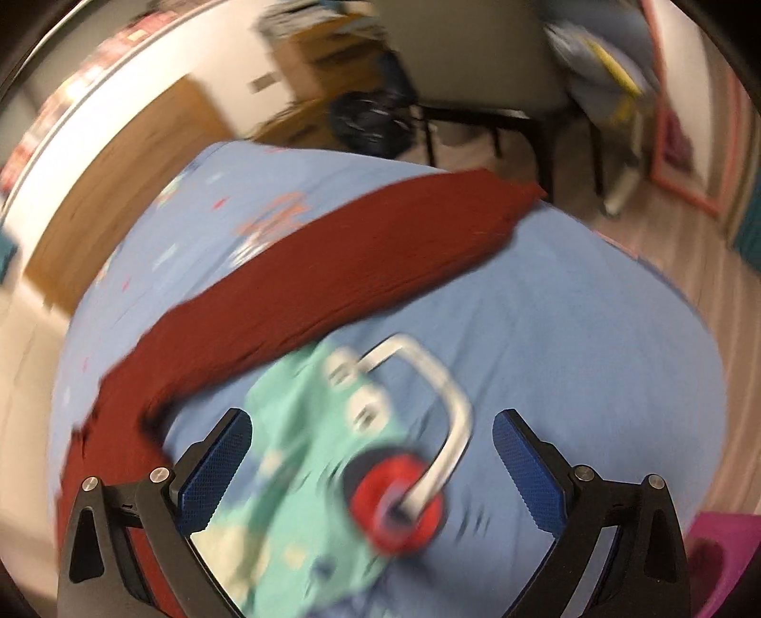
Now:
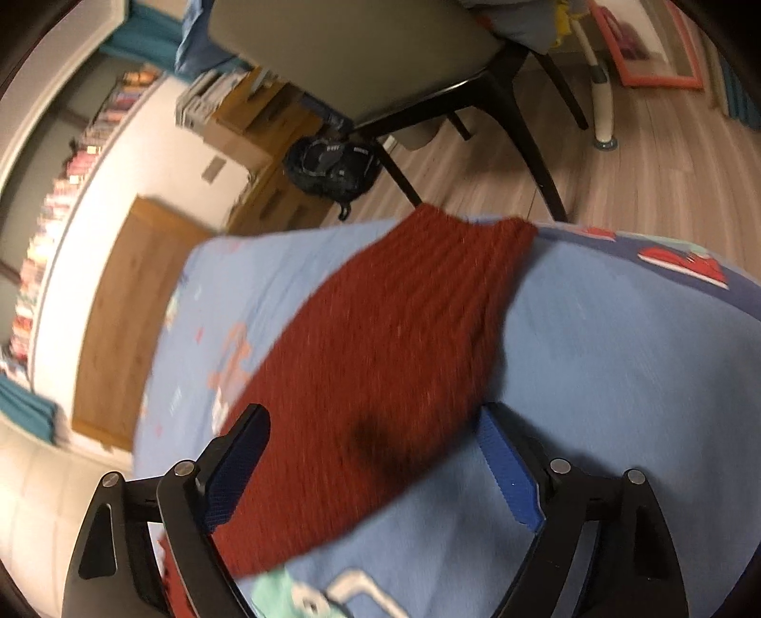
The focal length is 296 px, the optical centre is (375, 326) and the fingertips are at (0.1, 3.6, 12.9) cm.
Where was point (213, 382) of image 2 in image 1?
[243, 230]
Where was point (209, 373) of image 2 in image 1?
[237, 224]
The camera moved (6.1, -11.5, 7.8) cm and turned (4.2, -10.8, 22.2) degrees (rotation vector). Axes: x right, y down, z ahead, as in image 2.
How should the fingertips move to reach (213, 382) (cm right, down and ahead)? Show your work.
Match in image 1: (243, 230)
Lens distortion: too large to triangulate
Depth ≈ 28.5 cm
Right of the camera ≈ -17.8 cm
Down from the camera ≈ 6.2 cm
Offset = (right, down, depth) − fingertips = (-17.8, 6.2, 28.5) − (0.1, 3.6, 12.9) = (-17.9, 2.6, 15.6) cm
Between the fingers? no
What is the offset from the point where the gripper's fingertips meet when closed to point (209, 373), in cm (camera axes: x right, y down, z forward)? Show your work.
Match in image 1: (237, 224)
Lens distortion: too large to triangulate
Depth ≈ 30.7 cm
Right of the camera ≈ -19.7 cm
Down from the camera ≈ 5.6 cm
Offset = (right, down, depth) − fingertips = (-19.7, 5.6, 30.7) − (0.1, 3.6, 12.9) = (-19.8, 2.0, 17.8) cm
Between the fingers? no
